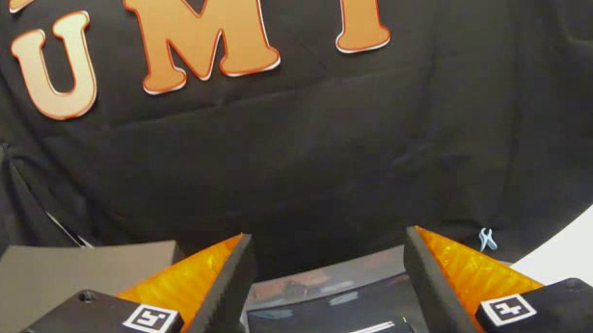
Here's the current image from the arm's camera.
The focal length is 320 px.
In the comparison between the black cloth wall located at (570, 42) and the small pale clip located at (488, 239), the closer to the camera is the black cloth wall.
In the comparison between the spot at (526, 137) and the spot at (508, 6), the closer to the camera is the spot at (508, 6).
In the comparison between the spot at (155, 206) and the spot at (293, 89), the closer to the camera is the spot at (293, 89).
A string stretched from the small pale clip located at (488, 239) to the black cloth wall located at (570, 42) would measure 94cm.
Checking the spot at (222, 174) against the spot at (267, 54), the farther from the camera turns out to be the spot at (222, 174).
The distance from the camera to the spot at (498, 88) is 84cm.
